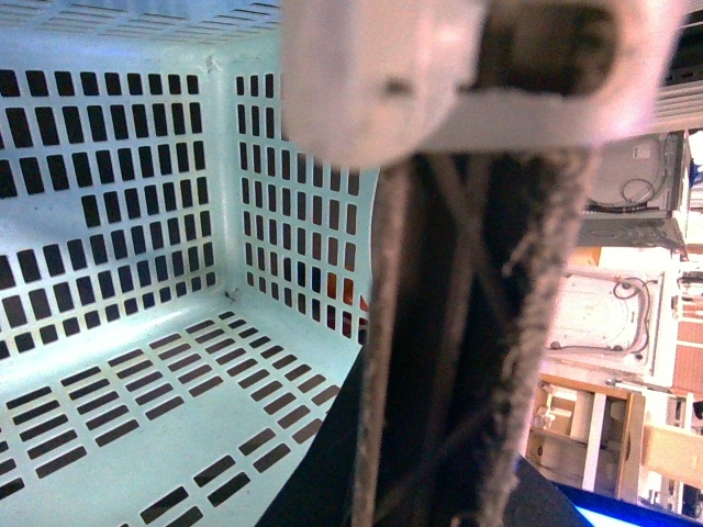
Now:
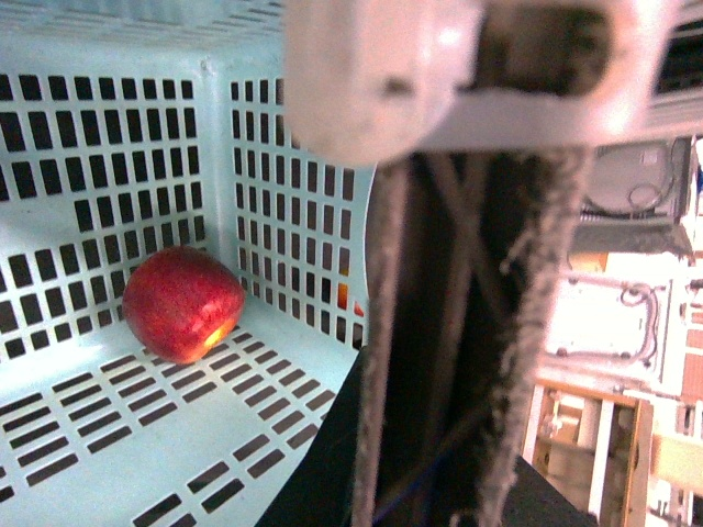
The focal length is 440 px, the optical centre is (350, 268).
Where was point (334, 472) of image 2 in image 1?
on the gripper
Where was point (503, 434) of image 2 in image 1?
on the gripper
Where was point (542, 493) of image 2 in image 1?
on the gripper
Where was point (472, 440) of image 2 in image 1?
on the gripper
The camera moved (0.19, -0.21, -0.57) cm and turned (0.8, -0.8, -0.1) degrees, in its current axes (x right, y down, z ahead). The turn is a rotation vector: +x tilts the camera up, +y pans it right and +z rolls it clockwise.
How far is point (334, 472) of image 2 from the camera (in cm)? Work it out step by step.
Match in image 1: it moves with the camera, so can't triangulate
Estimated depth: about 6.3 cm
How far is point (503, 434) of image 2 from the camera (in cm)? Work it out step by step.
Match in image 1: it moves with the camera, so can't triangulate
Estimated depth: about 5.5 cm
